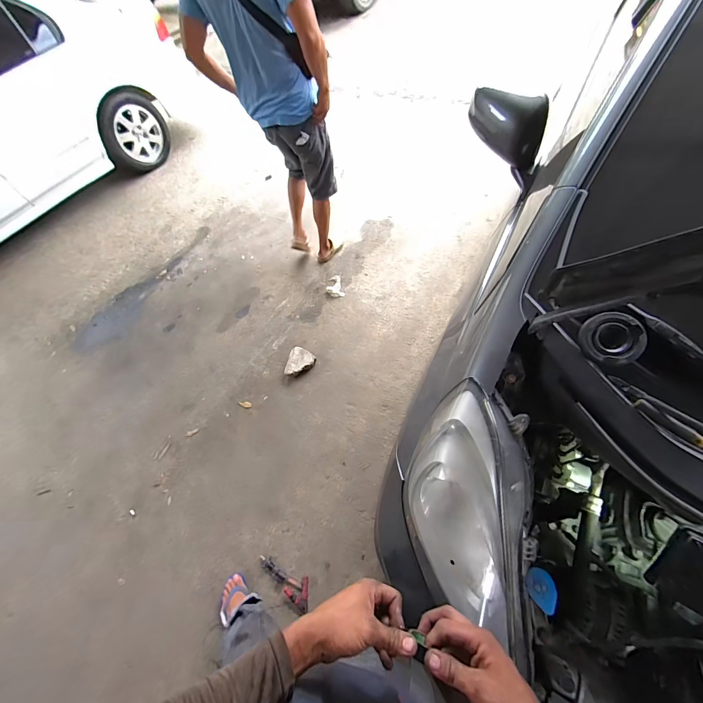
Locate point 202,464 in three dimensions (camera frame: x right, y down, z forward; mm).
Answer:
(-730, 557, 1582)

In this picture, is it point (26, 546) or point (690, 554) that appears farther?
point (26, 546)

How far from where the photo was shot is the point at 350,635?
37.6cm

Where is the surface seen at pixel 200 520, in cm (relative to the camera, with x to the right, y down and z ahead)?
(-67.7, 75.7, 144.8)

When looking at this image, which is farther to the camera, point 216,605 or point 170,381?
point 170,381

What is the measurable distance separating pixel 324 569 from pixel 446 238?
6.944ft

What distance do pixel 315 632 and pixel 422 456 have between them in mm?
374

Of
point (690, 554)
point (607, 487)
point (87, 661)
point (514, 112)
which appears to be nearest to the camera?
point (690, 554)

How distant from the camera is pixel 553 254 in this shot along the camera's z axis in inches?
24.31

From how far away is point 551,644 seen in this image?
0.562m

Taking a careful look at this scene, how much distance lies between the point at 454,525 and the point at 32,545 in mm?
2051

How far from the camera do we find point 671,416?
494 millimetres

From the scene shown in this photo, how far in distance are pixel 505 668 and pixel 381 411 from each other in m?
1.242

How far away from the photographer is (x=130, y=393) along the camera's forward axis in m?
1.905

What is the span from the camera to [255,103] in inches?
59.35

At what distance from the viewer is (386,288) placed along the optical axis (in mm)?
2073

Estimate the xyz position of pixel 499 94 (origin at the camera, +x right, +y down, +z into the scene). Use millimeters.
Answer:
(401, -696, 874)

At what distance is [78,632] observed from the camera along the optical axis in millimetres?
1276

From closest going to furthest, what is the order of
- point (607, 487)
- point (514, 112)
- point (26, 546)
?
point (607, 487) < point (514, 112) < point (26, 546)

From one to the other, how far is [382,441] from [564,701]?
1.023 m

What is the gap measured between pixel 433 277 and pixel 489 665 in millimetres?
1945

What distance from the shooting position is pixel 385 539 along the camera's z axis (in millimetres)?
807

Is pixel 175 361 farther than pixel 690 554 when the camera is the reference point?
Yes
